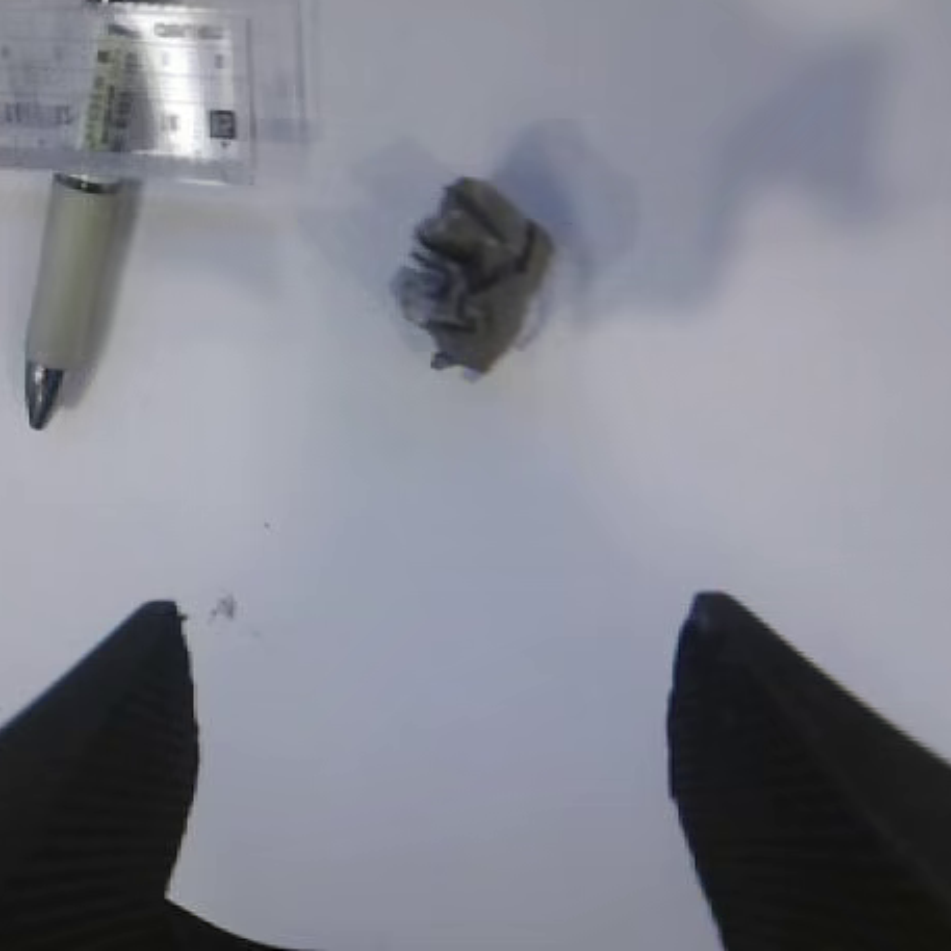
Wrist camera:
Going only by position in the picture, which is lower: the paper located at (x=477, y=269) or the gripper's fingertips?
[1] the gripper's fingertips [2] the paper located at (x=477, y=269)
[1]
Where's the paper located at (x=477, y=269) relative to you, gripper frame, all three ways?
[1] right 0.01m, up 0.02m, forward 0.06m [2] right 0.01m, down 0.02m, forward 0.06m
[1]
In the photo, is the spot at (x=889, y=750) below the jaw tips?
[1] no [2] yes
[2]
